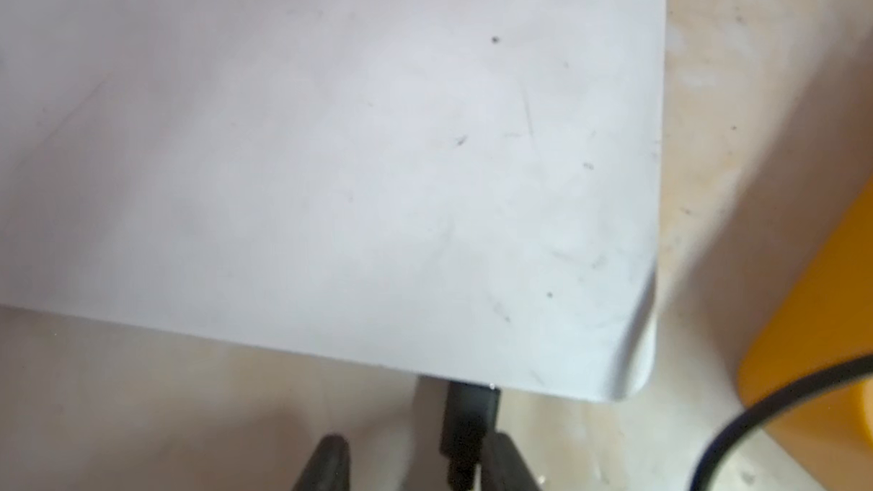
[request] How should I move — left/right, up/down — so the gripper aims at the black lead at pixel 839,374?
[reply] Go 69 mm to the right and 27 mm up.
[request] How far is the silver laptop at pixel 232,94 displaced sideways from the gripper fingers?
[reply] Around 38 mm to the left.
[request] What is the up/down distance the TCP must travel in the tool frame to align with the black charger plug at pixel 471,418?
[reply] 5 mm up relative to the gripper axis.
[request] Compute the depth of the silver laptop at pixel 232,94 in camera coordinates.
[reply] Its depth is about 107 mm.
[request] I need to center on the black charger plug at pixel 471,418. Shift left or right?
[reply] I'd say right.
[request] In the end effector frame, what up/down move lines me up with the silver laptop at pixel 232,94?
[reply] Looks like 56 mm up.
